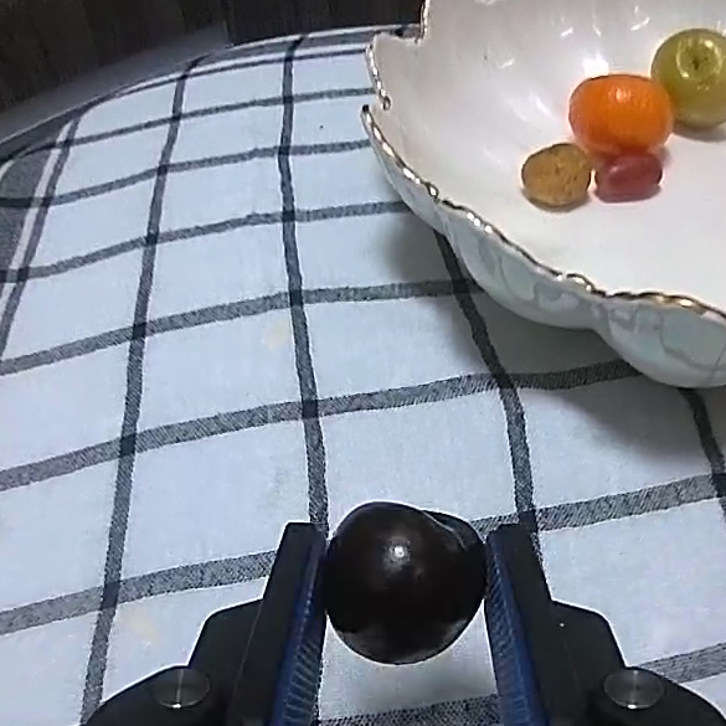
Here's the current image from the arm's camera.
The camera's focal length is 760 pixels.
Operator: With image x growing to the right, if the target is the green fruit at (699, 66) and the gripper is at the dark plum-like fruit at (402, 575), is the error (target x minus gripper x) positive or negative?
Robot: Positive.
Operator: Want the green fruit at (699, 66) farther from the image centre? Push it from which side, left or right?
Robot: Left.
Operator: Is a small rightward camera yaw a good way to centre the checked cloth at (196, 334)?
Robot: No.
